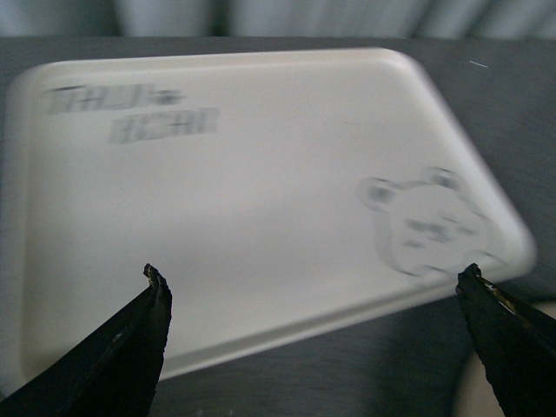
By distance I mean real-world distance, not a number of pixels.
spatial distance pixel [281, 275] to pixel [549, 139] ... 35.8 cm
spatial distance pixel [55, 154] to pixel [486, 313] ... 28.3 cm
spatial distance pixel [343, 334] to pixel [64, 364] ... 19.7 cm
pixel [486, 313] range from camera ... 8.5 cm
